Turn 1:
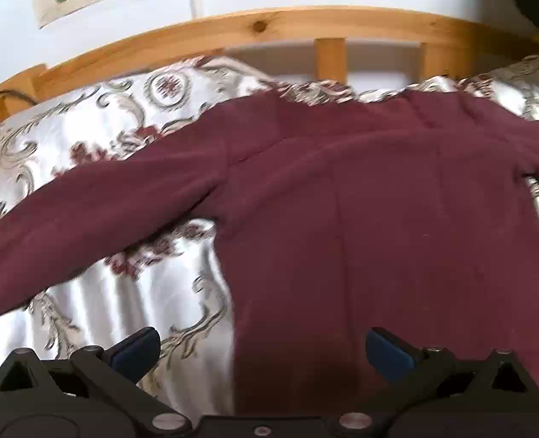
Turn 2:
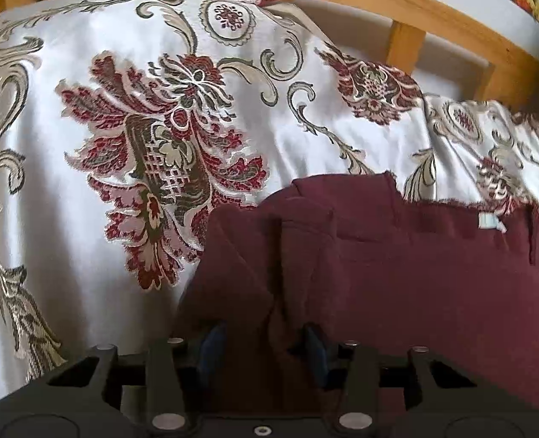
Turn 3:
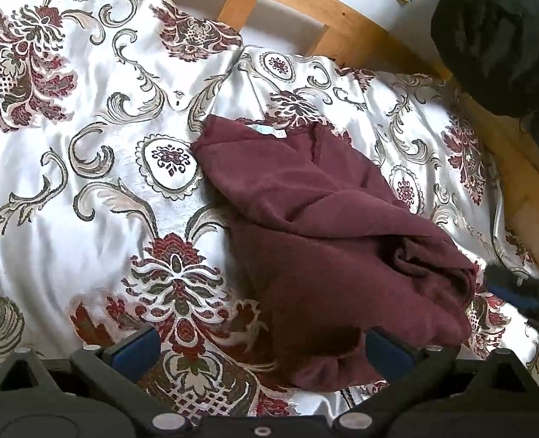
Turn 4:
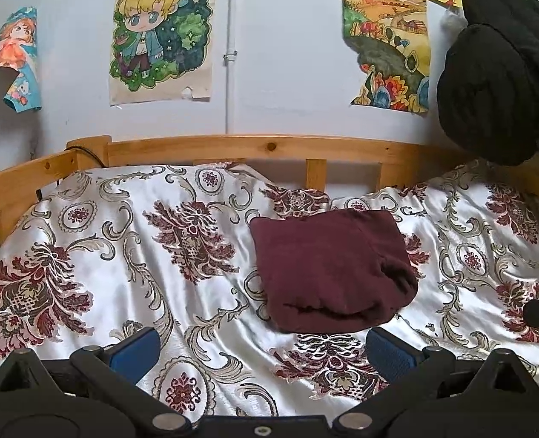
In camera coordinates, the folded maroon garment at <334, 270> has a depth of 17.9 inches.
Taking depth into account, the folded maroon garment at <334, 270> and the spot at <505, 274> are 12.8 inches apart.
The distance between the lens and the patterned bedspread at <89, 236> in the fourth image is 15.4 inches.
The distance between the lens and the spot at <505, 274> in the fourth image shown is 17.6 inches.
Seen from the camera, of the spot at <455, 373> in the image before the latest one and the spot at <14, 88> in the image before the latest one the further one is the spot at <14, 88> in the image before the latest one.
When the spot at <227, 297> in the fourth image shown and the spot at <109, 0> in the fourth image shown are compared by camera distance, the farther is the spot at <109, 0> in the fourth image shown.
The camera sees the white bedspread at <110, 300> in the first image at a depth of 8.5 inches.
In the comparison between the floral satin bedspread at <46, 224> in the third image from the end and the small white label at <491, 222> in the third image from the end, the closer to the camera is the floral satin bedspread.
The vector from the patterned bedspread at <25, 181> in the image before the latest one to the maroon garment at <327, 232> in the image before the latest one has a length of 9.0 inches.
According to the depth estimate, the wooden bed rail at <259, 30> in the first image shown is 16.6 inches from the camera.
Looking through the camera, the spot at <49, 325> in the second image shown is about 4.2 inches away.
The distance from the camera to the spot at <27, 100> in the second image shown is 5.3 inches.
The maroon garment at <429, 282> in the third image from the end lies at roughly 7.5 inches from the camera.
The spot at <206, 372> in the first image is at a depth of 7.5 inches.
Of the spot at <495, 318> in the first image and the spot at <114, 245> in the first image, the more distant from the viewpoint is the spot at <114, 245> in the first image.
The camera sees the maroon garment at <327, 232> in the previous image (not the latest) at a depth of 8.8 inches.
